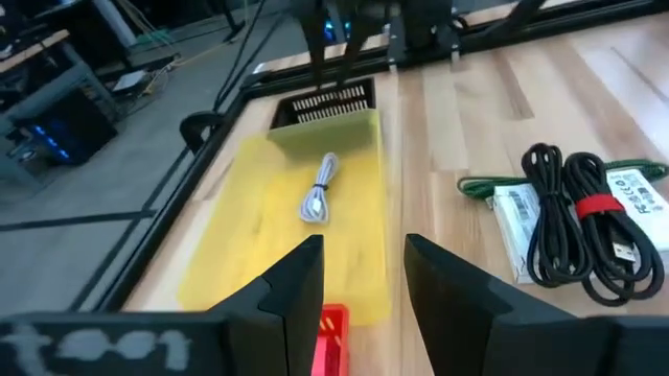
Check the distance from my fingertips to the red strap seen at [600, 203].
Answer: 23.0 centimetres
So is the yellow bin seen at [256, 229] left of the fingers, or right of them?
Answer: left
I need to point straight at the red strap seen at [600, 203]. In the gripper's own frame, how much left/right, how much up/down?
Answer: 18.4 centimetres right; 3.7 centimetres down
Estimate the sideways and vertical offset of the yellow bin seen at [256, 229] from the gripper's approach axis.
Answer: 11.3 centimetres left; 13.6 centimetres down
